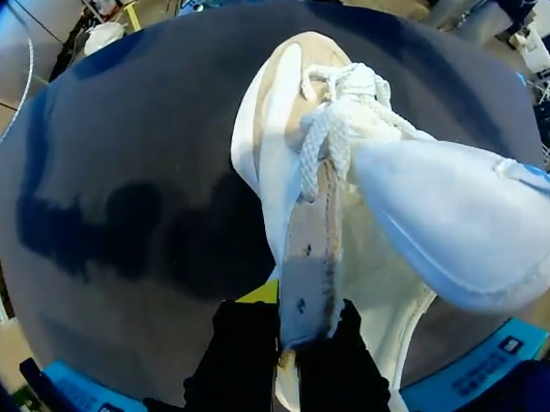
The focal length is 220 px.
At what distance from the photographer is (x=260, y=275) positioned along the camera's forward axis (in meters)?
0.223

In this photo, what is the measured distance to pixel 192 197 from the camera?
22.2 cm

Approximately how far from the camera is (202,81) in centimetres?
22.1

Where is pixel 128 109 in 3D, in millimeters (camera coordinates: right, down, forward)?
(-195, -123, 220)

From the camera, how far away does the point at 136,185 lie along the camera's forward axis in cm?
22.1

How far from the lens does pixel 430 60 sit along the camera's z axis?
22.3cm

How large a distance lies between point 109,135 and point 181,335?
275 mm

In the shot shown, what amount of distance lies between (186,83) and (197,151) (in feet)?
0.304

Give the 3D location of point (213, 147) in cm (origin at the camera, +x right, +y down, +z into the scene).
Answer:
(-6.6, -6.2, 22.2)

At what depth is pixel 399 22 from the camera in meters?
0.221

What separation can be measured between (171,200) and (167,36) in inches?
9.55

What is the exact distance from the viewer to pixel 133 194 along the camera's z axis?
0.221 meters

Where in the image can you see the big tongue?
(456, 223)

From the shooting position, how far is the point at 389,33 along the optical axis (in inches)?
8.72

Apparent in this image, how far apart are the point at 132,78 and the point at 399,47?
39.2 cm
